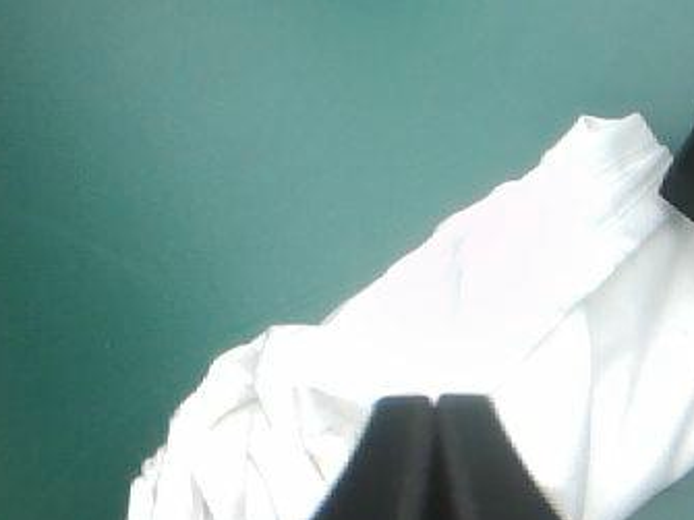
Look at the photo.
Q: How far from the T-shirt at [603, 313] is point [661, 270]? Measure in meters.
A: 0.034 m
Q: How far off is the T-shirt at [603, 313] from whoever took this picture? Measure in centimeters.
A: 44.6 cm
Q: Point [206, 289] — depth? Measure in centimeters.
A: 47.4 cm
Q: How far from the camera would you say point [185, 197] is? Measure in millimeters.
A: 492 mm
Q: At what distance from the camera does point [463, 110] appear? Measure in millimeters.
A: 495 mm
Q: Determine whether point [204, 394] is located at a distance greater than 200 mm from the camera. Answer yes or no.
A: Yes
